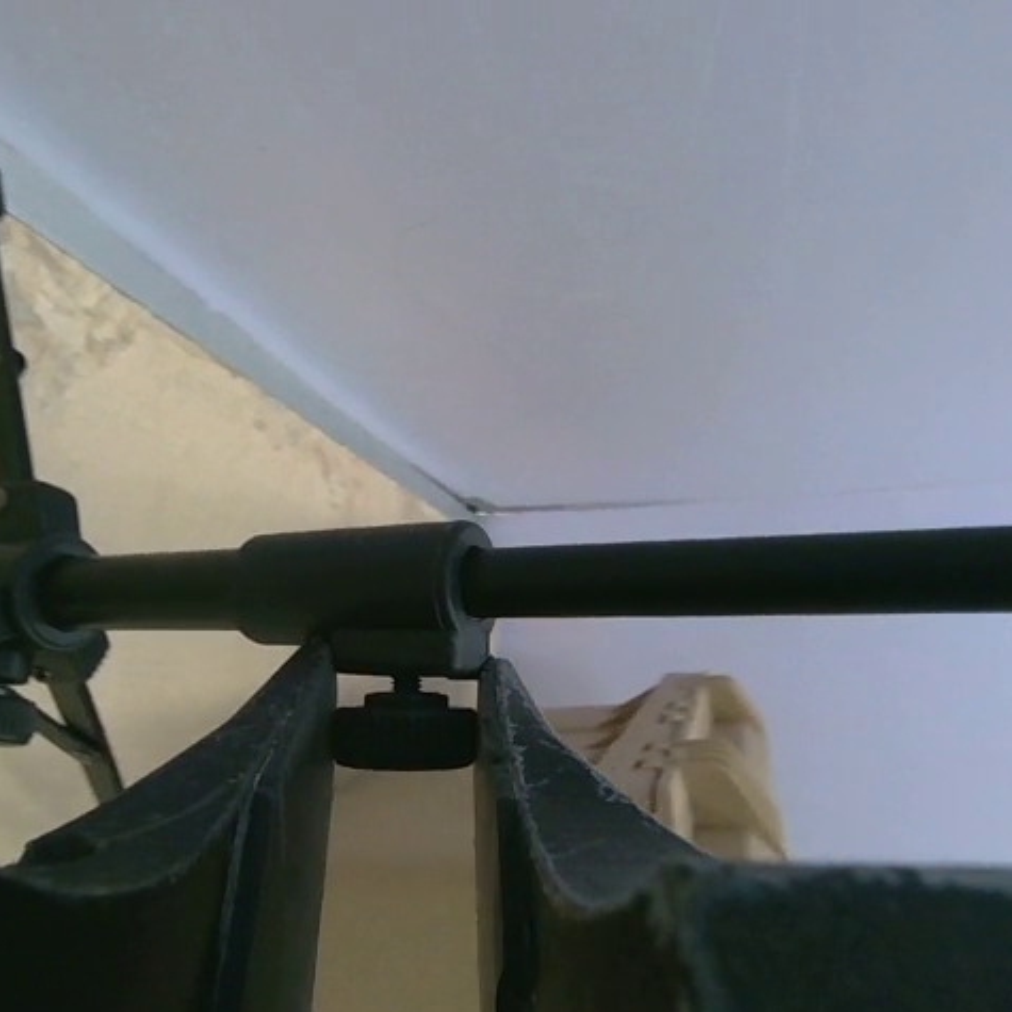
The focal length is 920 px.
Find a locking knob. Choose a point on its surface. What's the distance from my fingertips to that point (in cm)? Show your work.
Where the fingertips would meet: at (405, 670), depth: about 14.8 cm
Locking knob: at (407, 738), depth: about 13.1 cm
Ahead = object depth - fingertip depth = 13.1 - 14.8 = -1.7 cm
Right of the fingertips: about 0.1 cm
Down from the fingertips: about 0.7 cm
Distance = sqrt(ahead^2 + right^2 + down^2) = sqrt((-1.7)^2 + 0.1^2 + 0.7^2) = 1.8 cm
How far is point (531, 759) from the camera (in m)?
0.096
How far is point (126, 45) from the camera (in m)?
0.262
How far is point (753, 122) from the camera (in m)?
0.295
